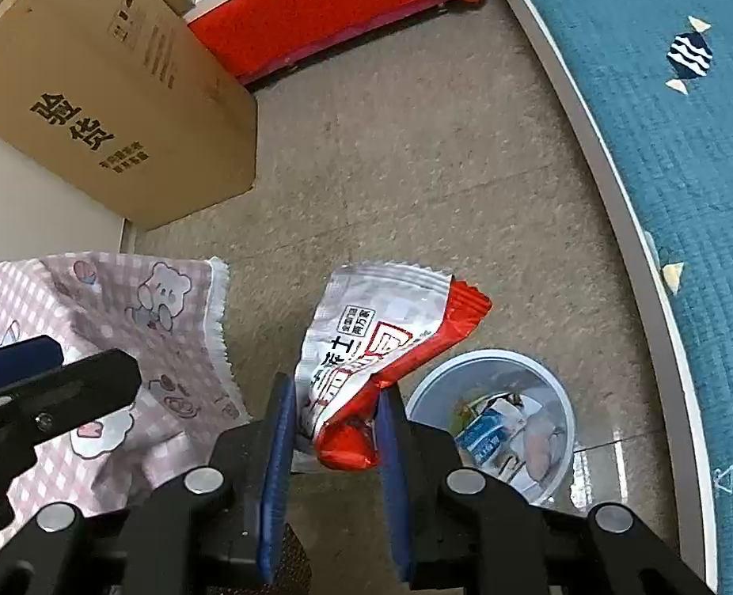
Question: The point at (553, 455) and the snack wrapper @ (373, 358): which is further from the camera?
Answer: The point at (553, 455).

